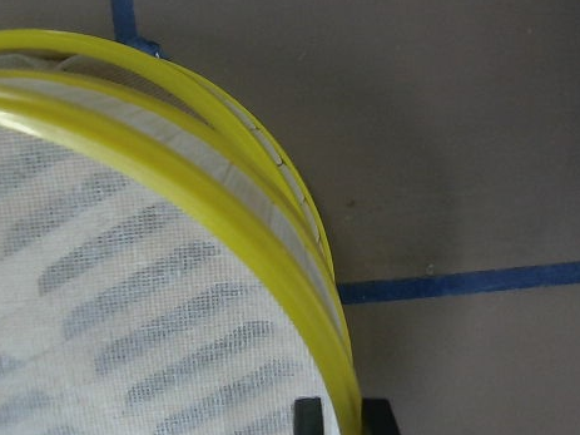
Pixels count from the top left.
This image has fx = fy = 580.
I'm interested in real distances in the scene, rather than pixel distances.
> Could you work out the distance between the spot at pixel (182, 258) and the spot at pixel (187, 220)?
around 1.2 centimetres
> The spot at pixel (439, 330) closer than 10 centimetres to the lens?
no
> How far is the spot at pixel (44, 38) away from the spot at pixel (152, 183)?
around 11.0 centimetres
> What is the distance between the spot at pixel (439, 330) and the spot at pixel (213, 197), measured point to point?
around 16.6 centimetres
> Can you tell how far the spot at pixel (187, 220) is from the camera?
around 17.2 centimetres
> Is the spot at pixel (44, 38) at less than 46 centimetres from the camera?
yes
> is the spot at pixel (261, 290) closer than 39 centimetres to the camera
yes
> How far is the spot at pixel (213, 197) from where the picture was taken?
around 13.6 centimetres
